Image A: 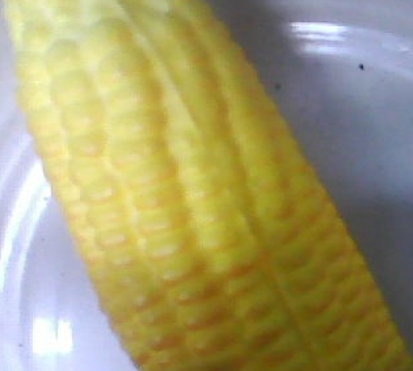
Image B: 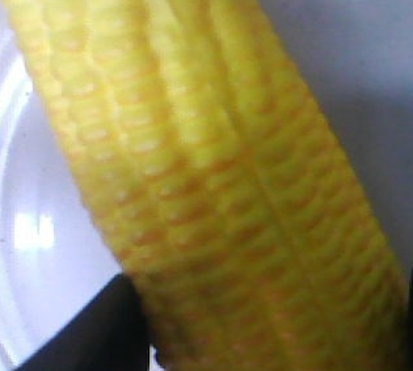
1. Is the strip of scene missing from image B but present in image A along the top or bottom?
top
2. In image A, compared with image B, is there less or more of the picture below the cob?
less
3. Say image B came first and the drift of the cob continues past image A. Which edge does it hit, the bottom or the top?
the bottom
